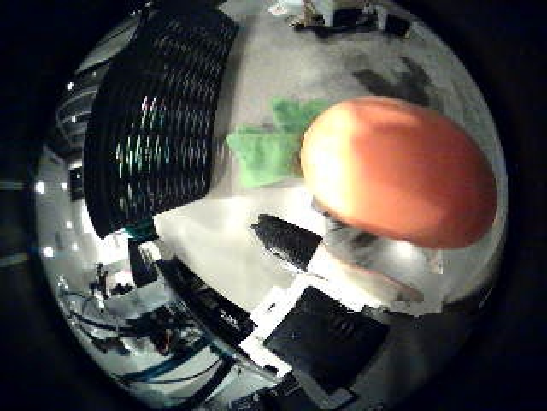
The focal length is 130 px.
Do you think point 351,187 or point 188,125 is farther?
point 188,125

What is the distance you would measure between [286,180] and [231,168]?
0.213 feet

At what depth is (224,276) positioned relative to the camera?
18.6 centimetres

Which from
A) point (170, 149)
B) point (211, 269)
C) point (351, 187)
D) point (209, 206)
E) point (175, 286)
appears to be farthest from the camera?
point (175, 286)

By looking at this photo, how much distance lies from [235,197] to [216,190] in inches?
1.36

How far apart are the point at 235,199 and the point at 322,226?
93mm

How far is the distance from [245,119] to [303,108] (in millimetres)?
66

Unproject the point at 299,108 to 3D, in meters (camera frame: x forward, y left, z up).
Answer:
(0.073, -0.019, 0.063)

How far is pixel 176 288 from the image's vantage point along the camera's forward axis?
0.984ft

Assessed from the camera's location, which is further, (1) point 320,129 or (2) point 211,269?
(2) point 211,269

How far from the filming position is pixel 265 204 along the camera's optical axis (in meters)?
0.118

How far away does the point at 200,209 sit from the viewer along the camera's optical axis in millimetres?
183

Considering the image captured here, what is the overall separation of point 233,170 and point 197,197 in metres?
0.066

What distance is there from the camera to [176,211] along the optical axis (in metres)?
0.244

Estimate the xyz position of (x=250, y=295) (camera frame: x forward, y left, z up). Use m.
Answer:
(0.161, 0.031, -0.135)

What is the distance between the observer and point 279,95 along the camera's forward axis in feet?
0.300

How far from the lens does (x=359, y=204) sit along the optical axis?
1.53 inches

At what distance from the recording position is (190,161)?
125mm

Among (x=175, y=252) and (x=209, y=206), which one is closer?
(x=209, y=206)

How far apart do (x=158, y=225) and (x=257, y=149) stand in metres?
0.574

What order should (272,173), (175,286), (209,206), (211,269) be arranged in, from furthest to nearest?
(175,286) > (211,269) > (209,206) > (272,173)

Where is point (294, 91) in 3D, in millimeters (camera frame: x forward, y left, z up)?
(84, -19, 91)

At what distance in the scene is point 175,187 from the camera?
11.6 cm
